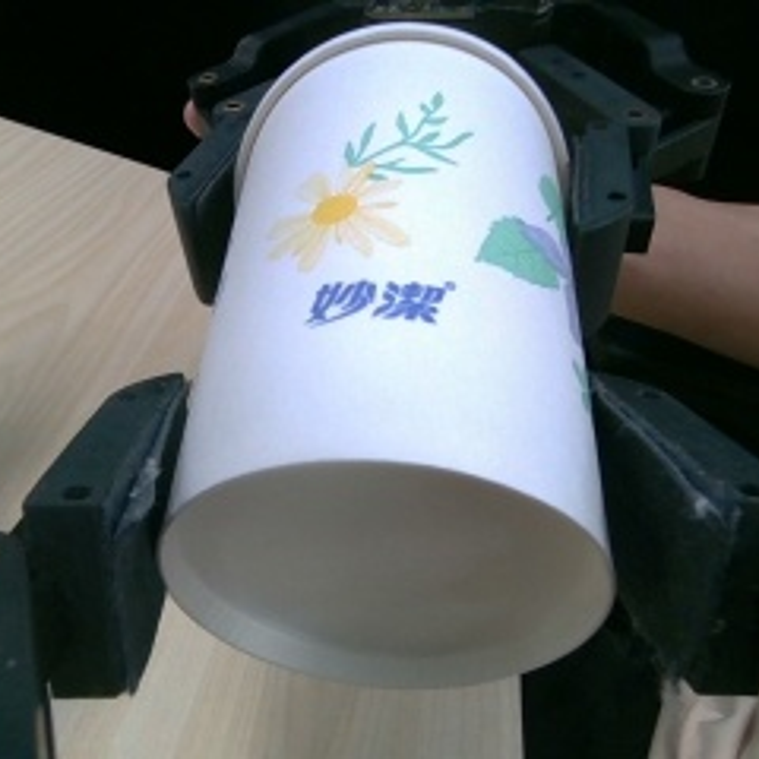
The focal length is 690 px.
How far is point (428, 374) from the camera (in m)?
0.069
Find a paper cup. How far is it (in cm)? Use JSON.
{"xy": [384, 548], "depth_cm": 7.3}
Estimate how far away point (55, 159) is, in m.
0.473
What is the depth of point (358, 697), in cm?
22.8
